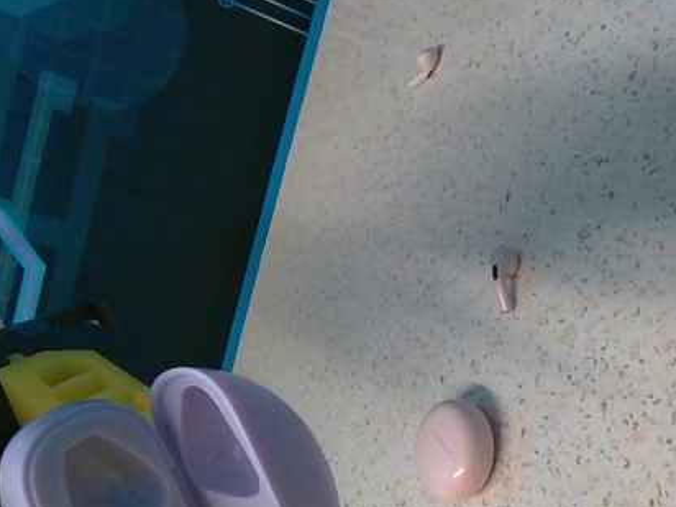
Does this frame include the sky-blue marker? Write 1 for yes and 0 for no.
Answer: 0
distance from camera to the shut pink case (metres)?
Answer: 0.293 meters.
